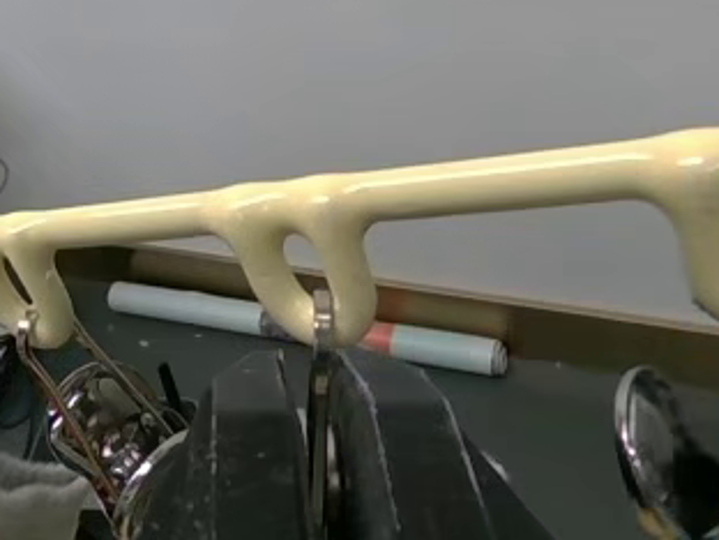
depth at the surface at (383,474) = 7.4 centimetres.
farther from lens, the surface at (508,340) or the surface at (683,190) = The surface at (508,340).
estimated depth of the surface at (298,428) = 7.9 centimetres.
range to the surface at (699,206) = 8.6 centimetres.
